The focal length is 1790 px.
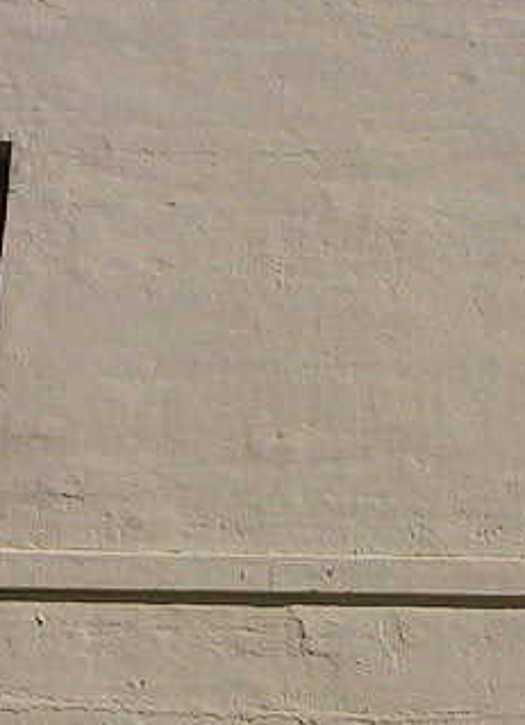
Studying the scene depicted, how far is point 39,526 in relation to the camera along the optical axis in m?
6.51

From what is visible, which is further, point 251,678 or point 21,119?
point 21,119

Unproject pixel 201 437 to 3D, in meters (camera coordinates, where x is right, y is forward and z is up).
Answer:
(-0.23, 6.65, -0.28)

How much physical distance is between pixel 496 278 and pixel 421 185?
1.63 ft

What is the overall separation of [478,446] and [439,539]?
40 cm

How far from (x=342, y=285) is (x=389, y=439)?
665 millimetres

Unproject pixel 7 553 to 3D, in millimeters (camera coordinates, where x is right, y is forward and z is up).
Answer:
(-910, 6418, -683)

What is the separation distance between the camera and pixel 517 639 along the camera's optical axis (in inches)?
244

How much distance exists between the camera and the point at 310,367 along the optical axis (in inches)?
266

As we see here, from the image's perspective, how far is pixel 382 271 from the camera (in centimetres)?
691

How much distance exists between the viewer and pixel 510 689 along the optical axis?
6.13 meters

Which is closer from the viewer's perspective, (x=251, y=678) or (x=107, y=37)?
(x=251, y=678)

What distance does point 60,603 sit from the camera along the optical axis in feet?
20.8

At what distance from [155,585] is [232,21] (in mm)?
2459

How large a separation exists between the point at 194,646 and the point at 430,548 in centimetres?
92

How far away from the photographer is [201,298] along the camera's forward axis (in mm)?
6887

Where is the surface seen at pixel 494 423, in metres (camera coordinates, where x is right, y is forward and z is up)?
(0.86, 6.62, -0.23)

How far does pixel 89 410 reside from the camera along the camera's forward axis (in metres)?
6.72

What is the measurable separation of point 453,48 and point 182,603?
259 cm

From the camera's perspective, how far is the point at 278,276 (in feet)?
22.7
